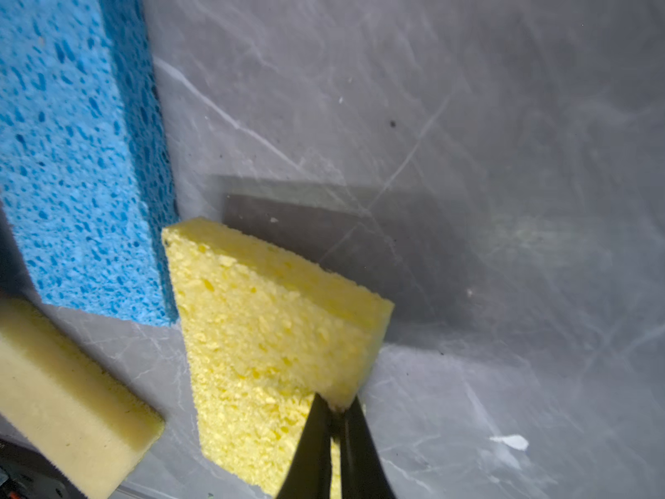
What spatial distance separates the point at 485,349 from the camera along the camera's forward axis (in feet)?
0.341

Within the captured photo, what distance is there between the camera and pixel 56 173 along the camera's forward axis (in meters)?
0.106

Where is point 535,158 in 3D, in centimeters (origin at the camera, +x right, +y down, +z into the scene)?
(5.9, -2.5, 8.0)

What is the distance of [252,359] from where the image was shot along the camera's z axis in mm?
97

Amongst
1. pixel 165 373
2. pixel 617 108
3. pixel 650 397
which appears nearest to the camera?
pixel 617 108

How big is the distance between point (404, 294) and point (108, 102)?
0.116 metres

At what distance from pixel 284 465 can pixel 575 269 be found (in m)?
0.127

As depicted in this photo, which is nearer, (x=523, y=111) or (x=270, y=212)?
(x=523, y=111)

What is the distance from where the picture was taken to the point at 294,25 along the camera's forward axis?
83mm

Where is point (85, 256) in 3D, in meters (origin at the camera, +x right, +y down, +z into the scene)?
(-0.103, 0.003, 0.118)

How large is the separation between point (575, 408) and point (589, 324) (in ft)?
0.110

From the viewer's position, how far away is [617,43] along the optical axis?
6.7cm

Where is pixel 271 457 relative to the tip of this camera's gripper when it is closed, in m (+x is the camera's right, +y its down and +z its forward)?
(-0.025, 0.033, 0.024)

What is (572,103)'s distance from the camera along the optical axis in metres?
0.073

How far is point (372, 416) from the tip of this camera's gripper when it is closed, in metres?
0.043

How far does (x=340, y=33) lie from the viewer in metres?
0.081

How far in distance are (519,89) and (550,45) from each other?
0.035 ft

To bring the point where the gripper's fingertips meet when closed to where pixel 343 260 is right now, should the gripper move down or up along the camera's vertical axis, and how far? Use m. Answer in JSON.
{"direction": "up", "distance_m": 0.044}

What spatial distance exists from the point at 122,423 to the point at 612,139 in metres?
0.237

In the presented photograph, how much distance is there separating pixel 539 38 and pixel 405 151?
0.136 ft

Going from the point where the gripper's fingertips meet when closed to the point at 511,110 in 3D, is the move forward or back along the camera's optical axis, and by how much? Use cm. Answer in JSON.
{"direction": "back", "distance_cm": 1.8}

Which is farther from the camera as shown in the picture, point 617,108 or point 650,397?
point 650,397

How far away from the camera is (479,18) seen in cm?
7.2

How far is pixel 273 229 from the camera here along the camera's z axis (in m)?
0.109

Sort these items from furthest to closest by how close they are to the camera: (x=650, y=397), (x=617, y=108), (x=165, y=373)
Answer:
(x=165, y=373), (x=650, y=397), (x=617, y=108)

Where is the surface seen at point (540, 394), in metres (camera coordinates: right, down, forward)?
(0.077, 0.050, 0.104)

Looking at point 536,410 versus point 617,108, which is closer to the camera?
point 617,108
